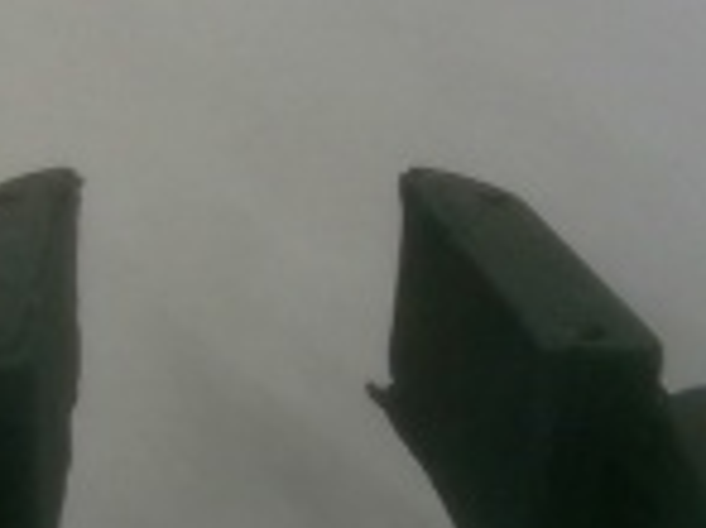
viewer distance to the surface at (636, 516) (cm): 7.7
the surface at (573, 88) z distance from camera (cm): 17.4
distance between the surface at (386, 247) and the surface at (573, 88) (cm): 4.2
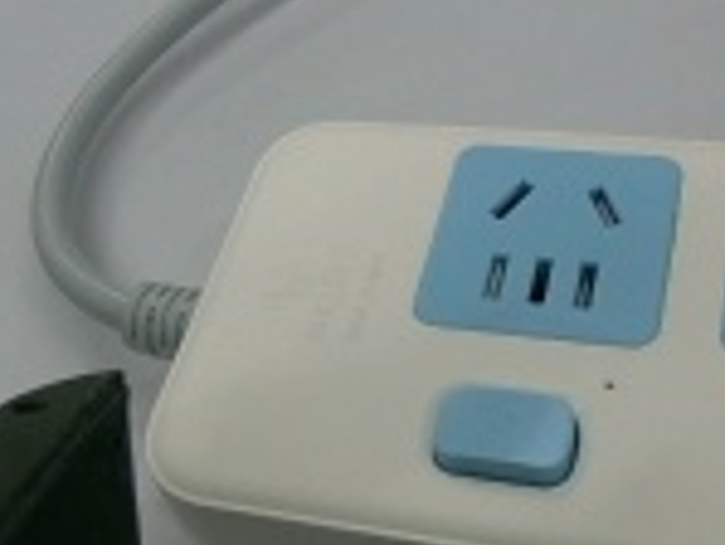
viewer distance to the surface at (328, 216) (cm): 16.4
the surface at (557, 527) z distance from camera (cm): 12.5
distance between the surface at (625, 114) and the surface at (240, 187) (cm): 7.6
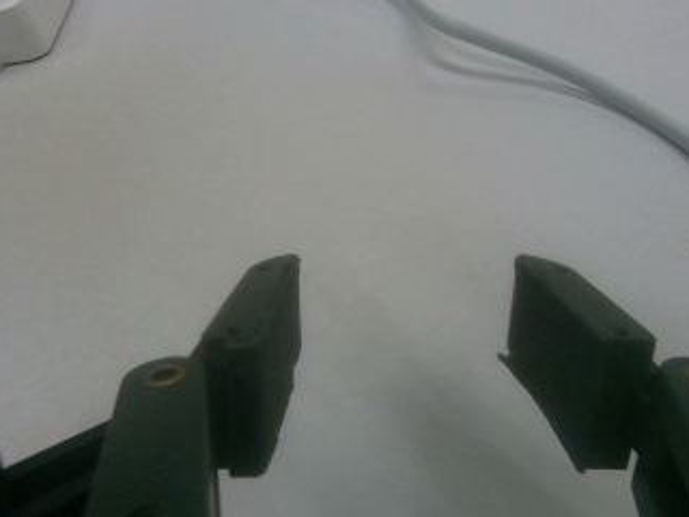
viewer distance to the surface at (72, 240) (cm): 18.3
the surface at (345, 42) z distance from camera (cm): 25.7
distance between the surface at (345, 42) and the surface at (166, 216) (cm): 14.3
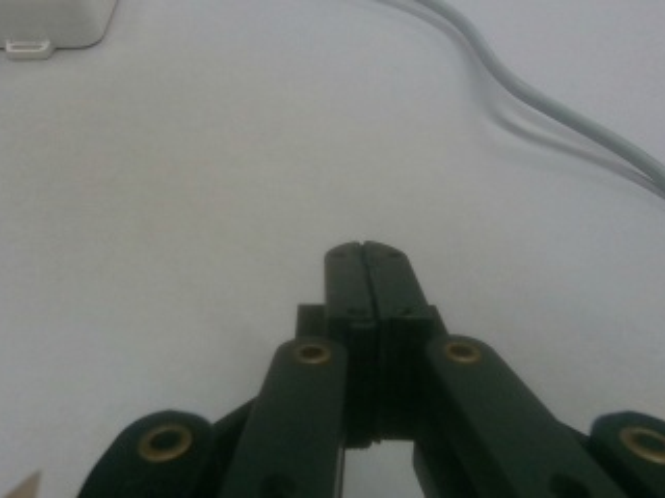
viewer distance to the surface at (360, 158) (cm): 20.7
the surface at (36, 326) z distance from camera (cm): 15.4
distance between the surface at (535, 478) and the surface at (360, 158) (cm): 17.1
